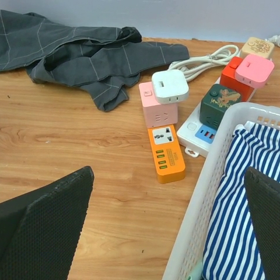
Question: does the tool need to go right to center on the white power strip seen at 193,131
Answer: yes

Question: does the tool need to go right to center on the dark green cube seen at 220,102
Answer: yes

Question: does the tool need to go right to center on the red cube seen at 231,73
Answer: yes

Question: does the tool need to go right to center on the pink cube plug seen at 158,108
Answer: no

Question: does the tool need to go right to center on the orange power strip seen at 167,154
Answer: no

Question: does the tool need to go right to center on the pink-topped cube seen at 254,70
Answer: yes

